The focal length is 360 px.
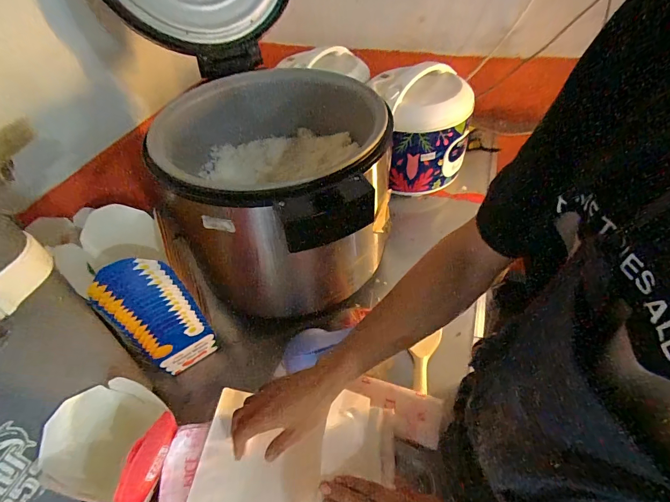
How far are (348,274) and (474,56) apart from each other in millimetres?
838

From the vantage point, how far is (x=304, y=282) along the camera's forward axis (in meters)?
0.606

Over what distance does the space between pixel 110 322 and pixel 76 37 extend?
54.0cm

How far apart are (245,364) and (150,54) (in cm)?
60.4

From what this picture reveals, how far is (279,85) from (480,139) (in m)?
0.614

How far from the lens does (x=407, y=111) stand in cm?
72.0

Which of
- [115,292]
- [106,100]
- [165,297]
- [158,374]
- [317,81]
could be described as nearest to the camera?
[115,292]

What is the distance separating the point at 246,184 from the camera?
71.8cm

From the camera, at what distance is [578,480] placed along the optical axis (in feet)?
0.778

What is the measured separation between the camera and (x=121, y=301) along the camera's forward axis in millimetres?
463

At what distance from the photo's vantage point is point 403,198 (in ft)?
2.799

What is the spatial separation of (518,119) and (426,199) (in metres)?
0.397

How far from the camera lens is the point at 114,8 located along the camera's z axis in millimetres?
613

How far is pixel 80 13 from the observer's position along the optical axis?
2.030 feet

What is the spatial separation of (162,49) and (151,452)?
2.168 feet

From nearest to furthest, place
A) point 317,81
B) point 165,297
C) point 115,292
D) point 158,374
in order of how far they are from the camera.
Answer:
point 115,292, point 165,297, point 158,374, point 317,81

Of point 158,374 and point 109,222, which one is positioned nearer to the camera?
point 109,222

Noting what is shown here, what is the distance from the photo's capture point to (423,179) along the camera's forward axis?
2.678 feet

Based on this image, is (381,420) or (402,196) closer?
(381,420)

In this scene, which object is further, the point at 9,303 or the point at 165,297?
the point at 165,297

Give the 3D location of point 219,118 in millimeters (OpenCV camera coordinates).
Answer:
(-227, -262, 706)

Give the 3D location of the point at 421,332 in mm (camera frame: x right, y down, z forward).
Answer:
(101, 96, 419)

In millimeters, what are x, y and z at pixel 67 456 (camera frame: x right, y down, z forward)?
(-319, 245, 428)
